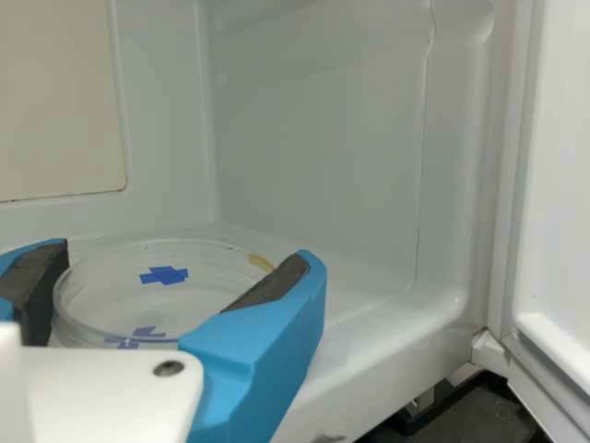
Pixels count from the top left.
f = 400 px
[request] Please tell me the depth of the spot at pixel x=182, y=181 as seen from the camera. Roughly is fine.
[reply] 15 inches
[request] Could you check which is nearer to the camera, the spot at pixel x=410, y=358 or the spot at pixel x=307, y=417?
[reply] The spot at pixel x=307, y=417
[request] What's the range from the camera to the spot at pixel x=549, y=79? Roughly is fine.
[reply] 6 inches
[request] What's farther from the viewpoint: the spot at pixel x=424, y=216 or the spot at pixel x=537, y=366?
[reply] The spot at pixel x=424, y=216
